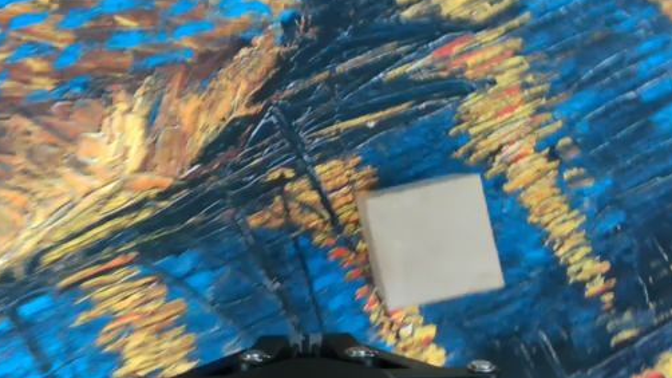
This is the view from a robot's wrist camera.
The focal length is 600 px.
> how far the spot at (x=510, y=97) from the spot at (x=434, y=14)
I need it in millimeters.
~66 mm.
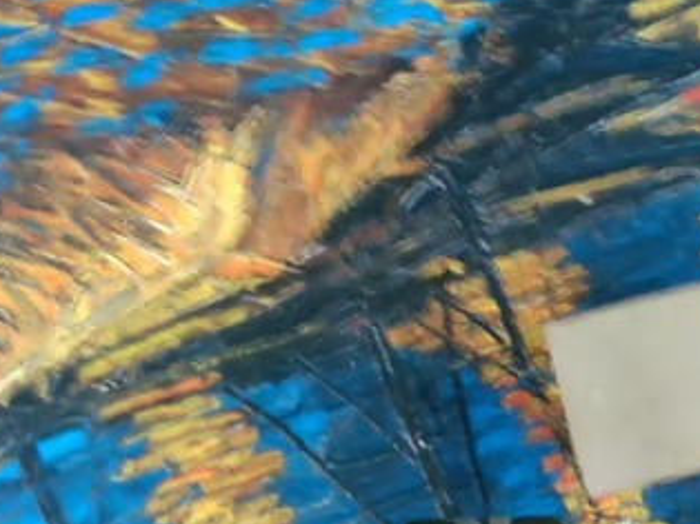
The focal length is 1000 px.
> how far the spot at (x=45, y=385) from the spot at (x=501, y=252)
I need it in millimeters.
~187 mm.
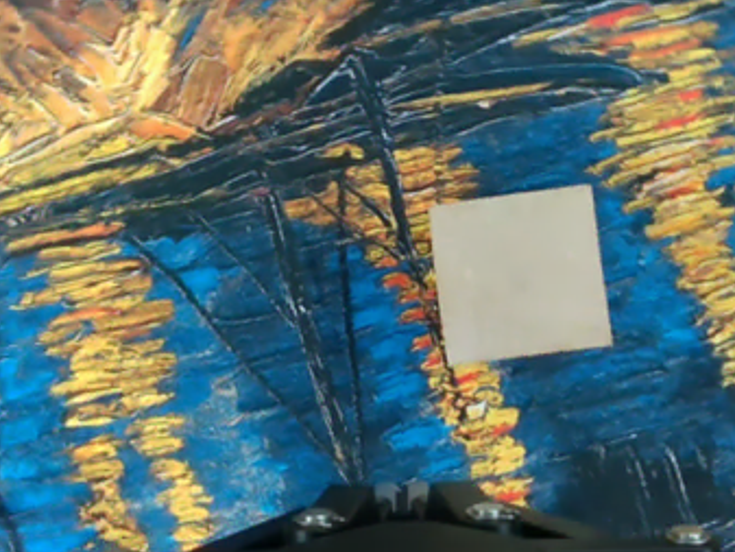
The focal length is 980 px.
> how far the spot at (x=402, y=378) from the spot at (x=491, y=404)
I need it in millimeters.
~39 mm.
